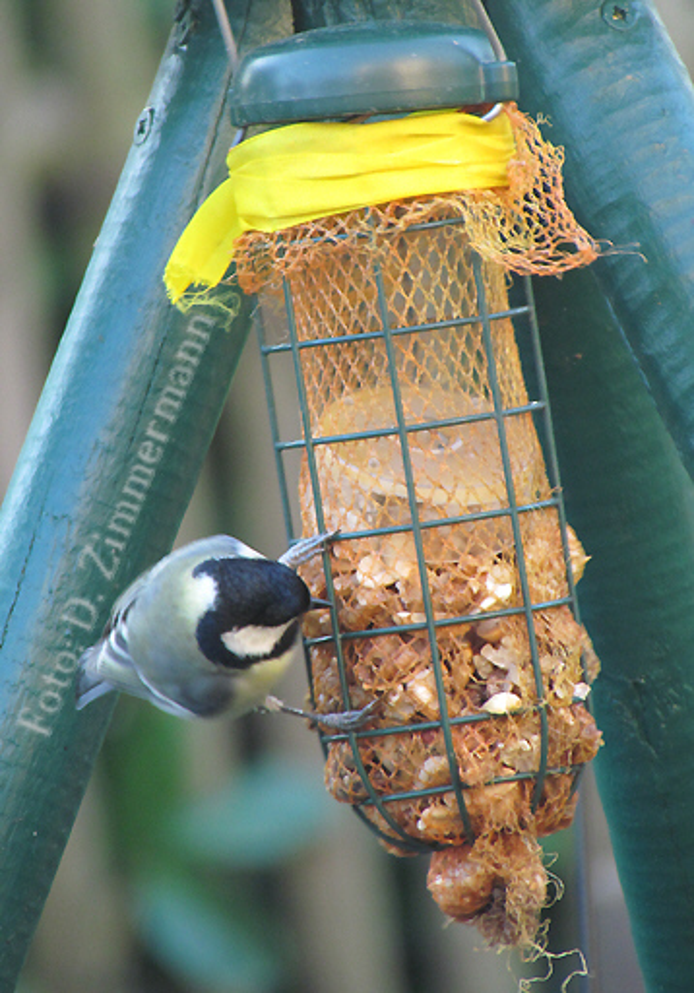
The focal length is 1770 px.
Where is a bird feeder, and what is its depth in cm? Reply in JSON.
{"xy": [415, 433], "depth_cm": 50.9}
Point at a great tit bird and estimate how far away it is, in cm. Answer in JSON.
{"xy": [208, 633], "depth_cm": 52.8}
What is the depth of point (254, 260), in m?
0.510
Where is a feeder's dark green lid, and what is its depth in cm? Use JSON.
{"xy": [369, 72], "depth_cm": 46.7}
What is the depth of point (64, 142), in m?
0.704
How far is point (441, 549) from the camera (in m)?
0.501
